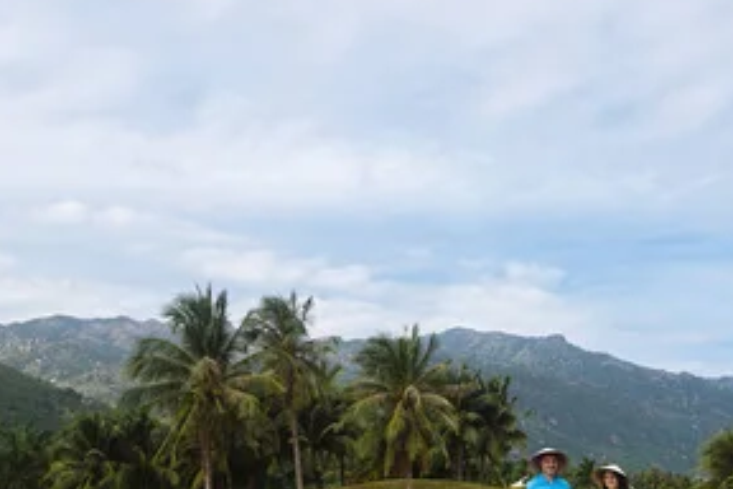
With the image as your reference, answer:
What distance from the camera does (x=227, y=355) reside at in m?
55.0

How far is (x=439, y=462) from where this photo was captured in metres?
74.0

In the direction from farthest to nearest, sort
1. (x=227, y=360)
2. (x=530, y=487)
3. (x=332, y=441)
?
(x=332, y=441) → (x=227, y=360) → (x=530, y=487)

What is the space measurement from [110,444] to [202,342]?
60.6ft

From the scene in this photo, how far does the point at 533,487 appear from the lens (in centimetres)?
1205

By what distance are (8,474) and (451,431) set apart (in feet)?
115

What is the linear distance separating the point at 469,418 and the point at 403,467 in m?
9.61

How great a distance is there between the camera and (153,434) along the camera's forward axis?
68.9 m

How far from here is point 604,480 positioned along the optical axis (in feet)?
40.7

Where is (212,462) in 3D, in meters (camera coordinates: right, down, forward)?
(-9.85, 14.00, 59.90)

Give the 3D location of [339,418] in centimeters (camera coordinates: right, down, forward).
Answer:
(-194, 1261, 6736)

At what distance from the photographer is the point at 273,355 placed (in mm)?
56023

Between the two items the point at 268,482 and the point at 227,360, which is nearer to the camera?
the point at 227,360

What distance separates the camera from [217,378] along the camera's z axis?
52.7m

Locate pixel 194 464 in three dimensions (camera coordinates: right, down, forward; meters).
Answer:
(-11.87, 15.30, 64.65)

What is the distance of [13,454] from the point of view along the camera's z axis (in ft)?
241

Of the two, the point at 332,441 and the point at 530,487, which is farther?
the point at 332,441

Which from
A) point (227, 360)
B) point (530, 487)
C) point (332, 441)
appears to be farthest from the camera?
point (332, 441)

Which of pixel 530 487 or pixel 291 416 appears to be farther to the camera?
pixel 291 416

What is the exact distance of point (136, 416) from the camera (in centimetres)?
6859

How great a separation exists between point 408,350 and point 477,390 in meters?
14.9

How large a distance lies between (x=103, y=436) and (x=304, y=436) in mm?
14450

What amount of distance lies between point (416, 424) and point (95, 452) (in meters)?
24.2
